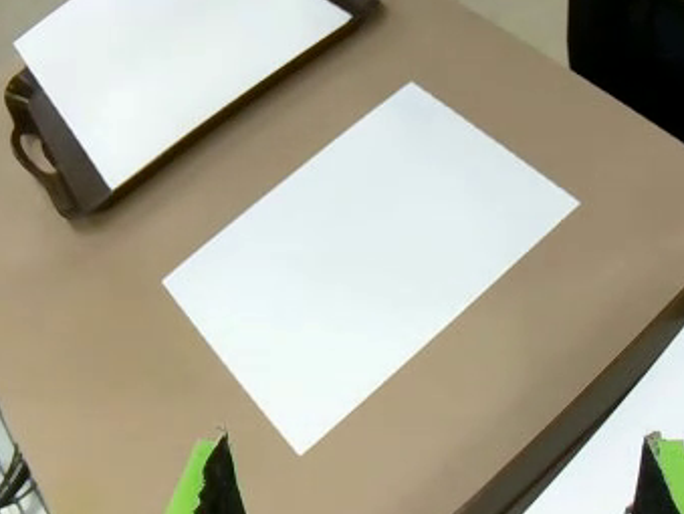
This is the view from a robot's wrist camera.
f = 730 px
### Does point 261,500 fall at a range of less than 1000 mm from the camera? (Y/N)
Y

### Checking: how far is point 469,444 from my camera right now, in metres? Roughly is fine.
I'd say 0.49 m.

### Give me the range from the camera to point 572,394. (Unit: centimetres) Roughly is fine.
Point 572,394 sits about 49 cm away.

